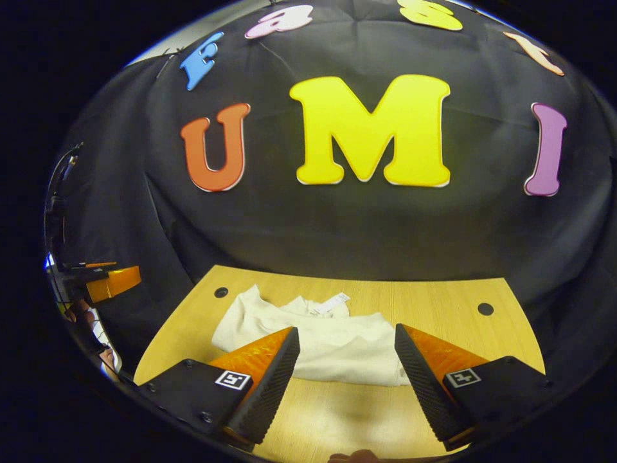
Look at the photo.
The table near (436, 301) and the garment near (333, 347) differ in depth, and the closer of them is the garment.
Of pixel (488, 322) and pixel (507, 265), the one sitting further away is pixel (507, 265).
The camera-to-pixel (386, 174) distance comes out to 41.2 cm.
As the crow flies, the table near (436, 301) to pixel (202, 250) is 86.6 cm.
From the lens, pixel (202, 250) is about 76.2 cm away.
